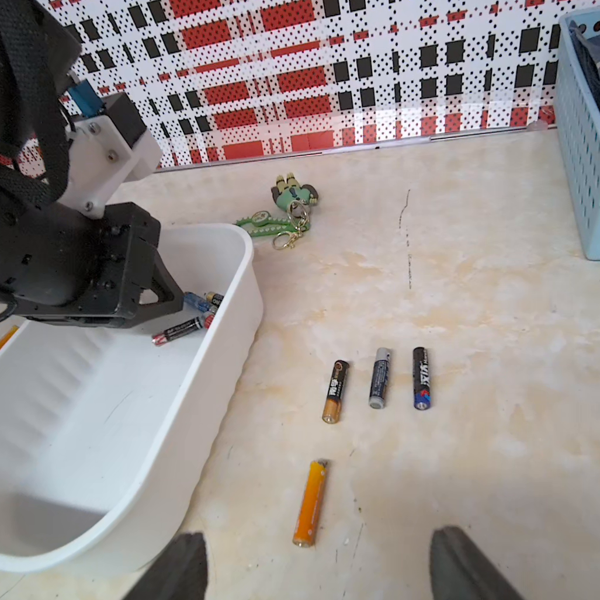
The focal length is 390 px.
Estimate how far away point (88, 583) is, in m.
0.227
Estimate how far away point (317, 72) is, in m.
0.521
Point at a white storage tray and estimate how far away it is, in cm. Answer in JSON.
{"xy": [54, 468], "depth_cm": 28.3}
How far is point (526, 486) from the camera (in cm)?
21.0
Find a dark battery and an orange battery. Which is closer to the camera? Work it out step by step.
Dark battery: at (420, 370), depth ≈ 26.1 cm
Orange battery: at (315, 485), depth ≈ 22.8 cm
Depths: 22.8 < 26.1
Answer: orange battery
